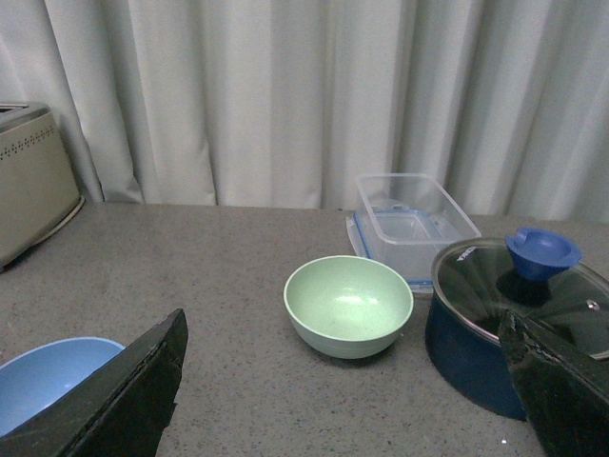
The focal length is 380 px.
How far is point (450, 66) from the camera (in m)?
0.571
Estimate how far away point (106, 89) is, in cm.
57.5
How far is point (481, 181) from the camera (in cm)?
67.4
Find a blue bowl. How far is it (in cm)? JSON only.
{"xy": [48, 376], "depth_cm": 34.1}
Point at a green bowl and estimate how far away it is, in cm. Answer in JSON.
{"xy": [348, 305], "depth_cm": 44.9}
